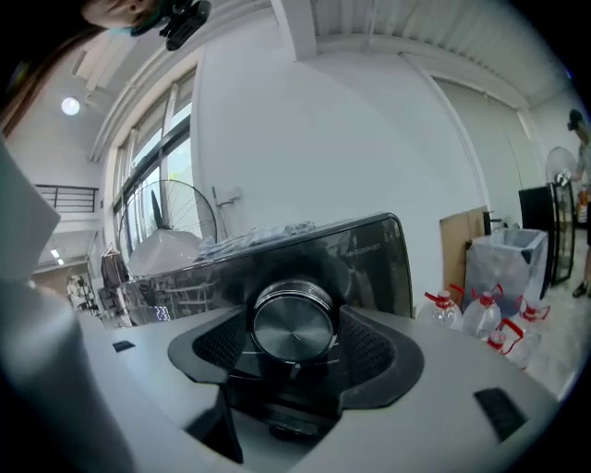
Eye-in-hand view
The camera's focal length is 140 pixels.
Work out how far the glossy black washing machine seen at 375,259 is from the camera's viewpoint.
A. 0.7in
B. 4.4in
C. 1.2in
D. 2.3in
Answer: B
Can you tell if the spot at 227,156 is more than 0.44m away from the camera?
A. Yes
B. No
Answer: A
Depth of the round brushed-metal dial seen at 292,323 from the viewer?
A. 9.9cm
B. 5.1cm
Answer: A
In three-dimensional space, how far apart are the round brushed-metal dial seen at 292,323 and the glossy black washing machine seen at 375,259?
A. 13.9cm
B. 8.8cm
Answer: B
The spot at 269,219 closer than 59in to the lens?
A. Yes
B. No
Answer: A
